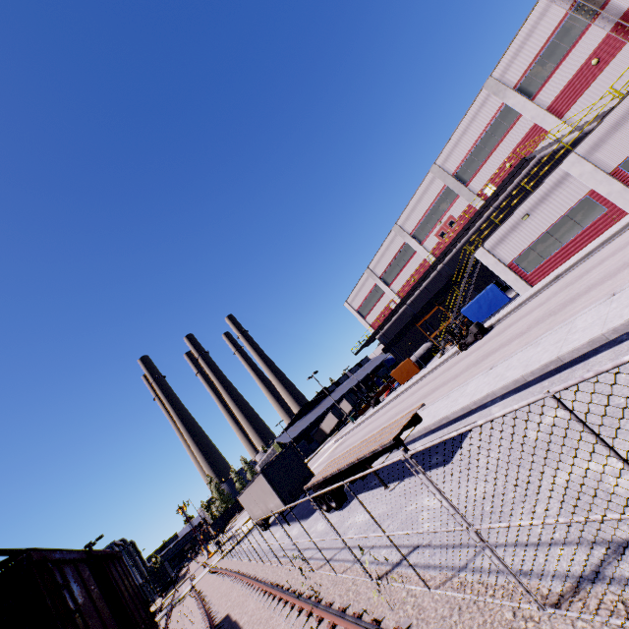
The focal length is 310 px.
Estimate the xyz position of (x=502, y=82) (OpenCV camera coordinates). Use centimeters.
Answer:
(1604, -1980, 2680)

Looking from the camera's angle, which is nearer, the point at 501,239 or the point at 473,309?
the point at 501,239

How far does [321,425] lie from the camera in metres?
73.9

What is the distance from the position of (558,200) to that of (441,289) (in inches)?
661

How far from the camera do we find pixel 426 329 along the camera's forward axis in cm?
4256

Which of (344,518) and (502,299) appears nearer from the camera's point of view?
(344,518)

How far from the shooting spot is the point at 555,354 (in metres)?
9.11

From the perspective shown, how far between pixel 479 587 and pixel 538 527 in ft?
4.55

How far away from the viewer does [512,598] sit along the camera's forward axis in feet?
12.8

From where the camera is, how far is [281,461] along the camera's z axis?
20625 millimetres

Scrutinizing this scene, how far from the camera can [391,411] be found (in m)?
29.3

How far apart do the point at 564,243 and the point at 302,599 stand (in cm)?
2581

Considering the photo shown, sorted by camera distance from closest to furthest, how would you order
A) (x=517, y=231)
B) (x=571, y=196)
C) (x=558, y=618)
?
(x=558, y=618)
(x=571, y=196)
(x=517, y=231)

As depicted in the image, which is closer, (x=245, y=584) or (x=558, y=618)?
(x=558, y=618)

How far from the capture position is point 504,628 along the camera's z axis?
140 inches

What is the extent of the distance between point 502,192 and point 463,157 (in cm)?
518

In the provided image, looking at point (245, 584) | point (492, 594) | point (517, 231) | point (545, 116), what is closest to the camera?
point (492, 594)

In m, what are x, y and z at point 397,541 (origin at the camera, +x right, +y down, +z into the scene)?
(1.99, 5.42, 7.52)

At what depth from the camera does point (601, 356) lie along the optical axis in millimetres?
8047

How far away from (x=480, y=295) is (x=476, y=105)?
688 inches

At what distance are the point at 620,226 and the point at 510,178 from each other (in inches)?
448

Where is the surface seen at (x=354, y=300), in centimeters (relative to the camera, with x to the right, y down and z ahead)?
(634, -227, 5009)

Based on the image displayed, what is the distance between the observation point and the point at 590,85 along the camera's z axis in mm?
23422
